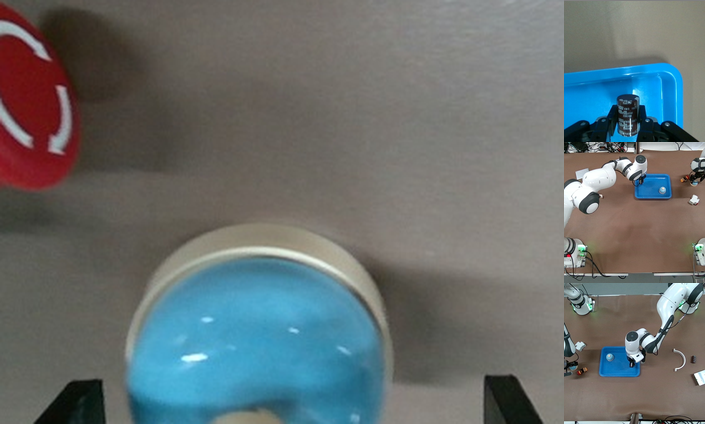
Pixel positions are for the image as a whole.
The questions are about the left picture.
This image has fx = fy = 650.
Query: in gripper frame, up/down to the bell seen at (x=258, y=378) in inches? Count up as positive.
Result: 0.7
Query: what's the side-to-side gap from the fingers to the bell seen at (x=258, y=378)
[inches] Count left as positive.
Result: 0.2
